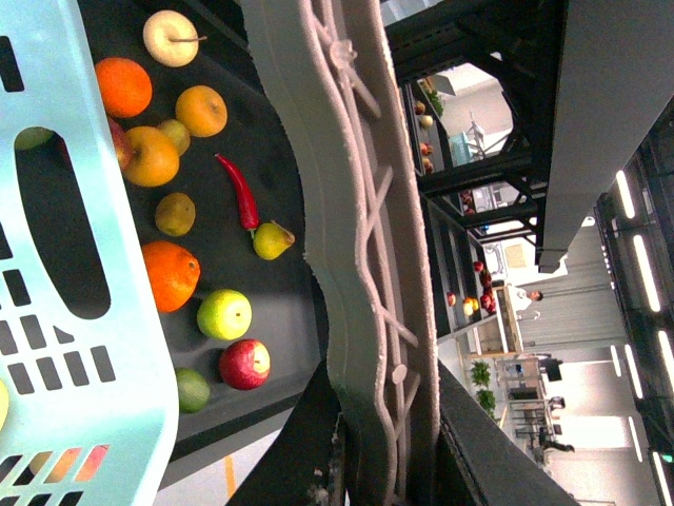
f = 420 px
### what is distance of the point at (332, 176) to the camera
Around 64 mm.

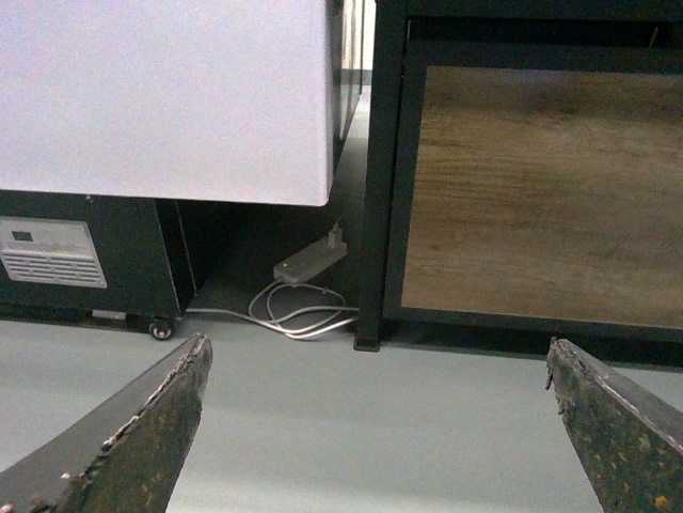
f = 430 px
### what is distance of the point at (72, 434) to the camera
Around 66 mm.

